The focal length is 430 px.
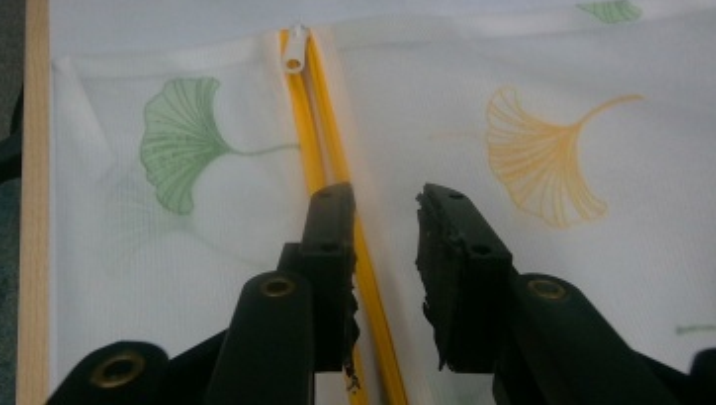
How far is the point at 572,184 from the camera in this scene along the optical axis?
0.555 ft

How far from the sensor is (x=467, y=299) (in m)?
0.075

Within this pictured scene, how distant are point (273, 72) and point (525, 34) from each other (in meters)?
0.116

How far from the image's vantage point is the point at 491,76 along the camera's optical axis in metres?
0.187

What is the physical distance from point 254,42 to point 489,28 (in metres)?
0.106

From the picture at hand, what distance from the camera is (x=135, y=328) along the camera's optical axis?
0.136m

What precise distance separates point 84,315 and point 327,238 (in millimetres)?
103

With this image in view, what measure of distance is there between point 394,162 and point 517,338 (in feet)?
0.349

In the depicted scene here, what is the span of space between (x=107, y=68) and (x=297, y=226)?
10.1cm

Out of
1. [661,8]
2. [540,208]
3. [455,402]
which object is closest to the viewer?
[455,402]

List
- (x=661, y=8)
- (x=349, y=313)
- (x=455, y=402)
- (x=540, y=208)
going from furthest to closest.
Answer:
(x=661, y=8) > (x=540, y=208) > (x=455, y=402) > (x=349, y=313)

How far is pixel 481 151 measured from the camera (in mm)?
171

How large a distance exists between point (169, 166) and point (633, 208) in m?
0.177

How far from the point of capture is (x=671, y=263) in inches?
6.36

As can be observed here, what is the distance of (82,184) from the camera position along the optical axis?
15.0 cm

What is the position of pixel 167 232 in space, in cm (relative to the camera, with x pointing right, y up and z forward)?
(-6.7, -1.0, 14.8)

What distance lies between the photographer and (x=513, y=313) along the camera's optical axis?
6.9 cm

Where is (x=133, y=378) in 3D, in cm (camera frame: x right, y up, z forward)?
(-3.0, -2.3, 5.6)

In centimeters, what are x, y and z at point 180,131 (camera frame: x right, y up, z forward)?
(-6.7, 2.7, 16.1)

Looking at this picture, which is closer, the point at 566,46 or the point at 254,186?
the point at 254,186

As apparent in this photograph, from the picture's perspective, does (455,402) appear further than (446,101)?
No

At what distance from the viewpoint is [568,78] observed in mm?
190

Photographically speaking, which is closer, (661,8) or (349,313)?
(349,313)
